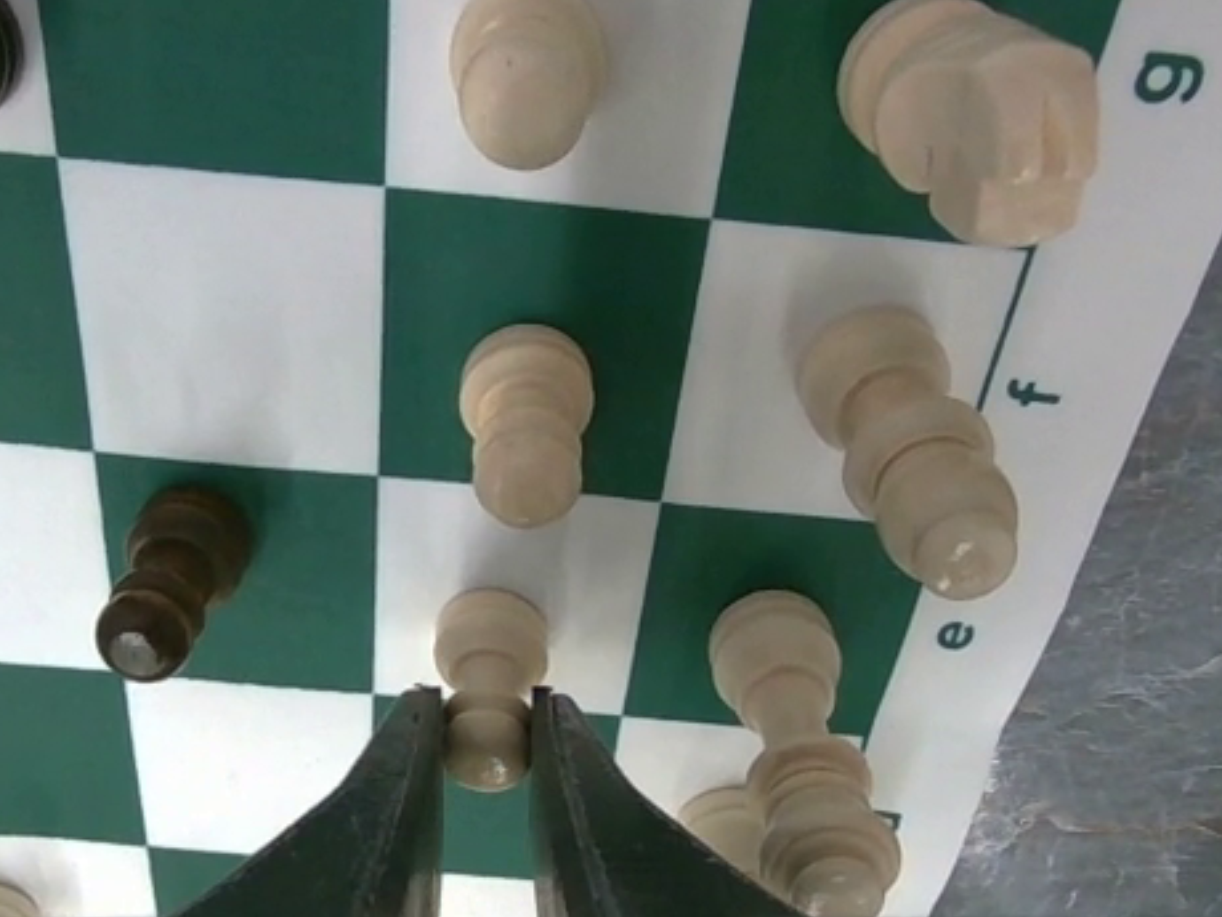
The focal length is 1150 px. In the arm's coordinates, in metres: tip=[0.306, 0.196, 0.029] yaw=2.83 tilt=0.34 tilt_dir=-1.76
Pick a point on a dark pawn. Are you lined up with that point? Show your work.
Dark pawn: pixel (174, 572)
Going straight down, the gripper lands at: (486, 720)
Offset right in the image ≈ -0.037 m
Offset up in the image ≈ 0.023 m
Image right, in the arm's axes = (cos(yaw), sin(yaw)) = (cos(2.83), sin(2.83)) = (-0.952, 0.307)
Image up, in the arm's axes = (-sin(yaw), cos(yaw)) = (-0.307, -0.952)
Move = offset right * image right + offset up * image up = -0.037 * (-0.952, 0.307) + 0.023 * (-0.307, -0.952) = (0.028, -0.033) m
Goal = tip + move = (0.306, 0.196) + (0.028, -0.033) = (0.334, 0.163) m
Length of the move = sqrt(0.028^2 + (-0.033)^2) = 0.043 m
Lined up (within 0.02 m)? 0.043 >= 0.02, so no
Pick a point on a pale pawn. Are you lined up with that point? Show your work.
Pale pawn: pixel (490, 652)
Going straight down, the gripper lands at: (486, 720)
Offset right in the image ≈ 0.000 m
Offset up in the image ≈ 0.005 m
Image right, in the arm's axes = (cos(yaw), sin(yaw)) = (cos(2.83), sin(2.83)) = (-0.952, 0.307)
Image up, in the arm's axes = (-sin(yaw), cos(yaw)) = (-0.307, -0.952)
Move = offset right * image right + offset up * image up = 0.000 * (-0.952, 0.307) + 0.005 * (-0.307, -0.952) = (-0.002, -0.005) m
Goal = tip + move = (0.306, 0.196) + (-0.002, -0.005) = (0.304, 0.191) m
Length of the move = sqrt((-0.002)^2 + (-0.005)^2) = 0.005 m
Lined up (within 0.02 m)? 0.005 < 0.02, so yes
